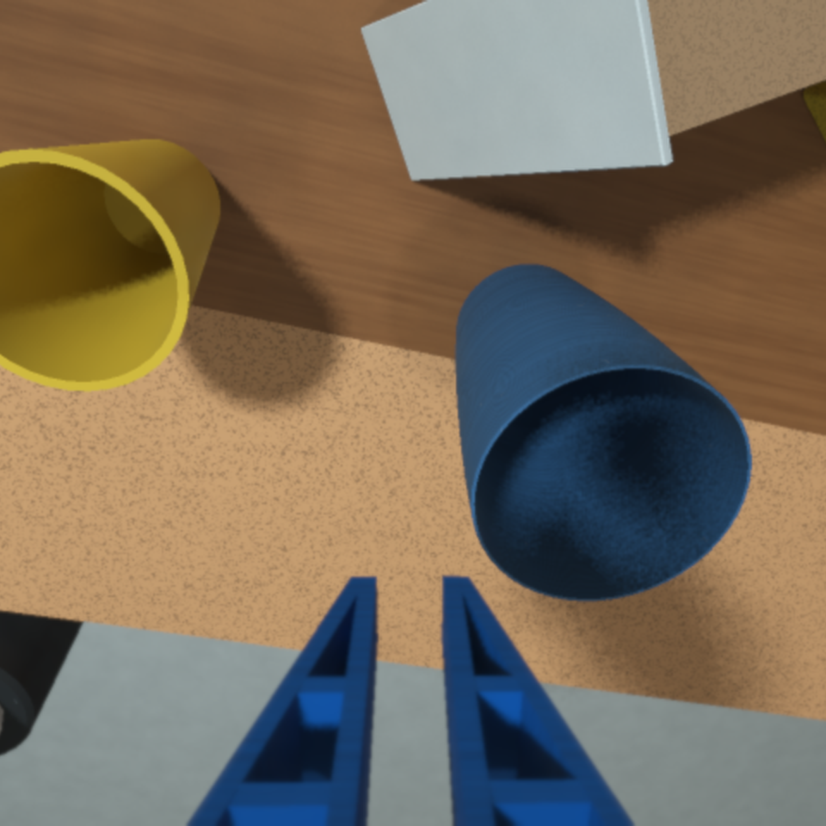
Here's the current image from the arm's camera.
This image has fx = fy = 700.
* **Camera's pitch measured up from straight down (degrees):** 28
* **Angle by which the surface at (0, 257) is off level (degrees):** 84
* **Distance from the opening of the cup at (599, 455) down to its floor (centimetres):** 13
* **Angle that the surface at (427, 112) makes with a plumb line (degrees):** 32
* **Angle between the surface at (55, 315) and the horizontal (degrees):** 84
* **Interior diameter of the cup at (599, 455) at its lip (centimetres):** 8
